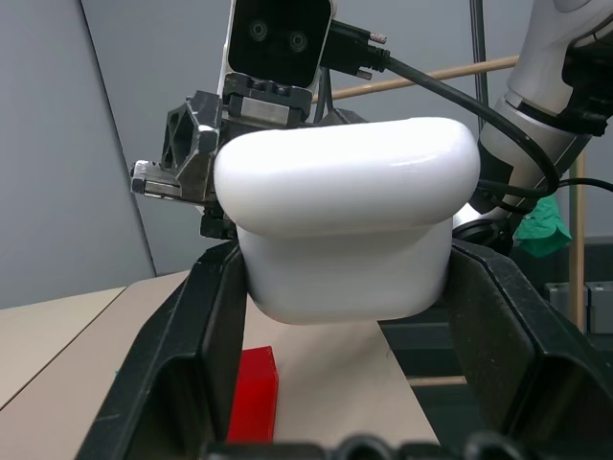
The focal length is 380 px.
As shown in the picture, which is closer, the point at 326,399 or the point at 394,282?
the point at 394,282

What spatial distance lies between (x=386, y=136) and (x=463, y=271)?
0.120ft

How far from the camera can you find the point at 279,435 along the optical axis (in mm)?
259

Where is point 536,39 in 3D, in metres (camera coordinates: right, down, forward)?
(0.151, -0.125, 0.242)

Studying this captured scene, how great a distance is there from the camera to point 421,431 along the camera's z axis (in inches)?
9.40

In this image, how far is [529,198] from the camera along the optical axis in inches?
10.79

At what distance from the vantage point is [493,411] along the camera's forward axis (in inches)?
2.65

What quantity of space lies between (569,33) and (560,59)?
0.050 feet

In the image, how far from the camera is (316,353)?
0.35m

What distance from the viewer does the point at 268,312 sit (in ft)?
0.30

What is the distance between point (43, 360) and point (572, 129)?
581mm

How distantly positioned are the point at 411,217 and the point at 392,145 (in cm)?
1.4

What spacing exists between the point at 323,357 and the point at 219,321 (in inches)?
11.39

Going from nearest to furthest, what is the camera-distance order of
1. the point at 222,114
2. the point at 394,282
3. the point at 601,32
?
the point at 394,282
the point at 222,114
the point at 601,32

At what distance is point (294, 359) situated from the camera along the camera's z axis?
0.34 metres

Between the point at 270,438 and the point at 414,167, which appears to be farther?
the point at 270,438

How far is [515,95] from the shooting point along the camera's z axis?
0.860 ft

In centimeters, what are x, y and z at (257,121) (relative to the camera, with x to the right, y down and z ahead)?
(-1.8, -4.0, 13.9)

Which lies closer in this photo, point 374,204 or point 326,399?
point 374,204

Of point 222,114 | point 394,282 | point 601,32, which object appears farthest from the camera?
point 601,32

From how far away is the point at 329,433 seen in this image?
9.93 inches

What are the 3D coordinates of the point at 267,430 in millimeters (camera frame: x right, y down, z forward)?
(-27, 141, 262)

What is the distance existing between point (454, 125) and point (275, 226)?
1.55 inches
